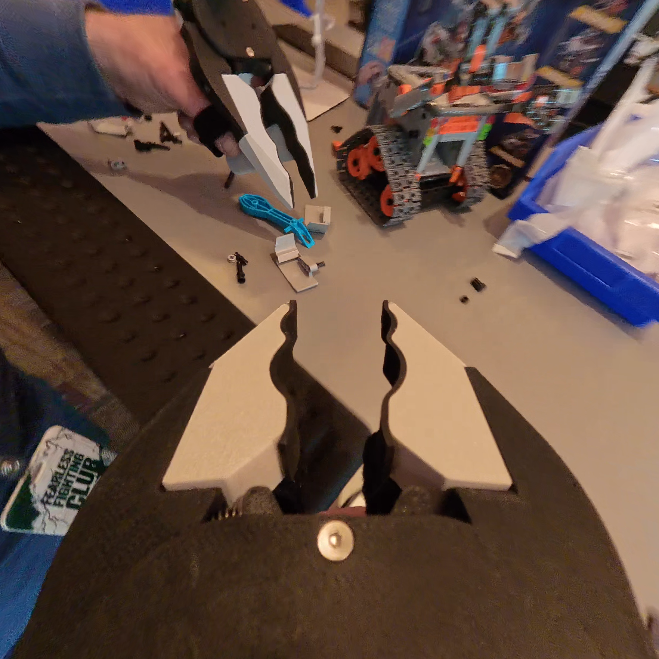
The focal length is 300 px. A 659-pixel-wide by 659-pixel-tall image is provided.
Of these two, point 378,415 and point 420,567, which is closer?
point 420,567

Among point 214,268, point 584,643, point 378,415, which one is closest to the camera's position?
point 584,643

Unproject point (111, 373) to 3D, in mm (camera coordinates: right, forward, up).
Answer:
(-141, 201, -29)

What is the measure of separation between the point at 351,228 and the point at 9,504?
34.7cm

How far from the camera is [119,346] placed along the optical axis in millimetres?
210

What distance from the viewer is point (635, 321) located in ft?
1.049

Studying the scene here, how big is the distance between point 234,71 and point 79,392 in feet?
2.822

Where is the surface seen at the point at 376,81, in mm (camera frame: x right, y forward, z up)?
(76, 483, 394)

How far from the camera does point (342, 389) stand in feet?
0.779

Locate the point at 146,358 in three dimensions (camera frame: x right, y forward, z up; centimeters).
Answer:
(-12.3, 20.9, -2.0)

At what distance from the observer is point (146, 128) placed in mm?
389

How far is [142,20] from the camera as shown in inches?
9.29

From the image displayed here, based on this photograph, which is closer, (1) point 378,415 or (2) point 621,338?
(1) point 378,415

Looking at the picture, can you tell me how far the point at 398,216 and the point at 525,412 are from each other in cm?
23.1

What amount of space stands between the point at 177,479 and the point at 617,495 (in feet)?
1.024

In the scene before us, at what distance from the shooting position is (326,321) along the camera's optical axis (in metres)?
0.271

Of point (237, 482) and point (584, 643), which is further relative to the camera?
point (237, 482)

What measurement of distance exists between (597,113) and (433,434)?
1.983m

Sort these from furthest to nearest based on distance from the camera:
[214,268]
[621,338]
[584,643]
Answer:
[621,338] > [214,268] > [584,643]

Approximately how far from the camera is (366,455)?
8.20 inches

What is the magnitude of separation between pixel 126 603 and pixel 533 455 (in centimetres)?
7.8

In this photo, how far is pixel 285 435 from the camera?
0.235 ft

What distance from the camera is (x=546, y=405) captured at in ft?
0.838
